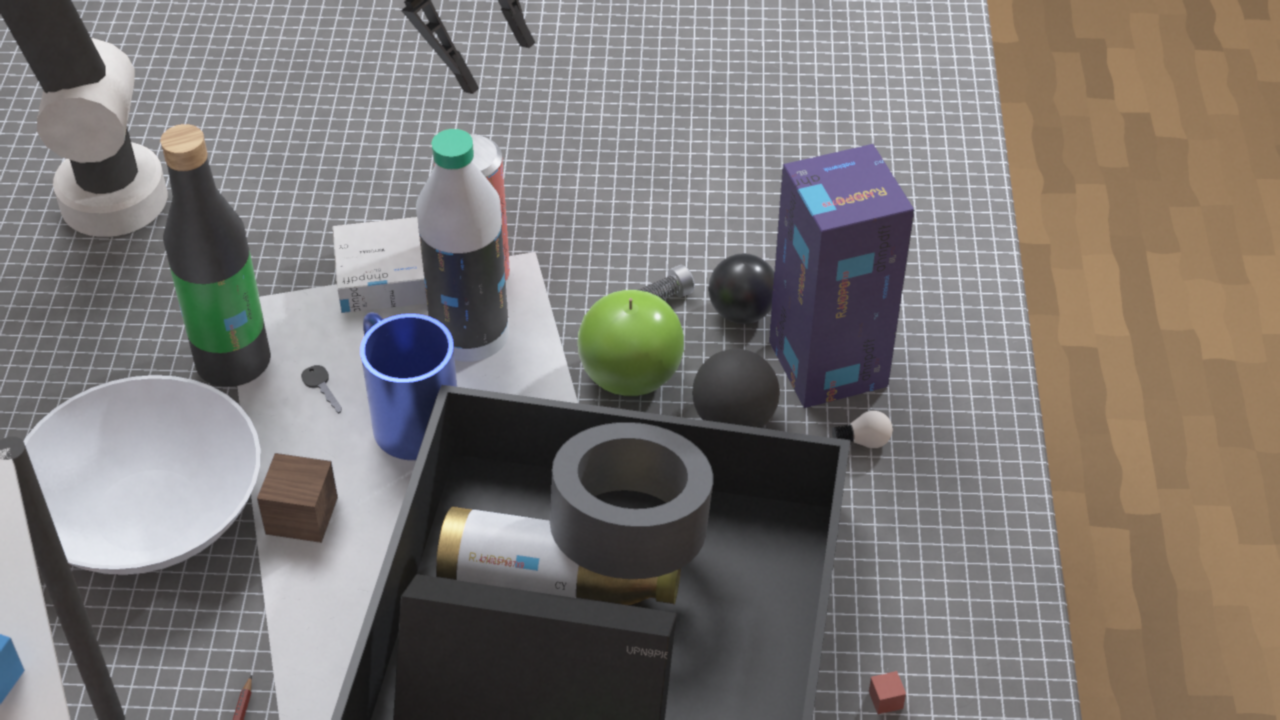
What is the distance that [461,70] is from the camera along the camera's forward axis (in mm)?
1530

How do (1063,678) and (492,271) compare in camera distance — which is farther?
(492,271)

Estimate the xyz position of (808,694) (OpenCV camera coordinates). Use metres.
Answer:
(0.108, 0.214, 1.225)

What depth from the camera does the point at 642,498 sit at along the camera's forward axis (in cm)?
142.2

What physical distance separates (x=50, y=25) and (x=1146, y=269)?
5.829 feet

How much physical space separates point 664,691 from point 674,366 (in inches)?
12.25

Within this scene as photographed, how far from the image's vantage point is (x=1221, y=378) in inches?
104.04

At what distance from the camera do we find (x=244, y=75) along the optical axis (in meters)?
1.757

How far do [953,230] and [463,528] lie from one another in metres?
0.537

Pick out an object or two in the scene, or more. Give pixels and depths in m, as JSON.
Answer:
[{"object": "cube", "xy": [887, 692], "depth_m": 1.293}, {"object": "bowl", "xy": [144, 471], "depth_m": 1.439}]

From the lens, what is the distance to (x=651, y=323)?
57.03 inches

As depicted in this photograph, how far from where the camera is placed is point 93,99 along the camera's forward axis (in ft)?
4.962

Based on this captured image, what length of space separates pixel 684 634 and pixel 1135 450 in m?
1.370

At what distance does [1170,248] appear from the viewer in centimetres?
281.4

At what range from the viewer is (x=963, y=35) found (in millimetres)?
1799

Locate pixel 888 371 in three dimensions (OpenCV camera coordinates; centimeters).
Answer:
(19.3, 0.9, 148.8)

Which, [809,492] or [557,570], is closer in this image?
[557,570]

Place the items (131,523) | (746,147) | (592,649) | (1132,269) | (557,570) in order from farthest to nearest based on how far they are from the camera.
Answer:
(1132,269) → (746,147) → (131,523) → (557,570) → (592,649)
